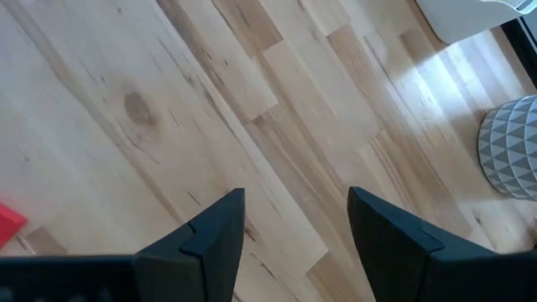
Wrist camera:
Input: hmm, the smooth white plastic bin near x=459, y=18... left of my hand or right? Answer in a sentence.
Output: The answer is right.
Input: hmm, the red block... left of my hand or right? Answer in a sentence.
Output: The answer is left.
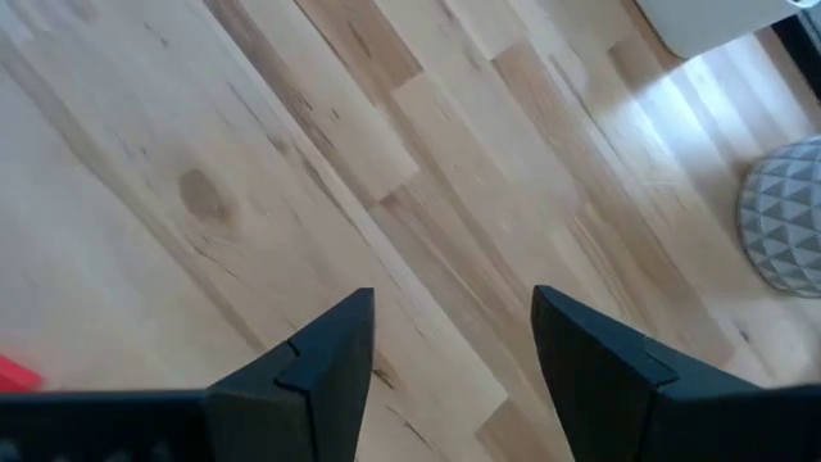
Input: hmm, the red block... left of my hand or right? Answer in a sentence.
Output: The answer is left.
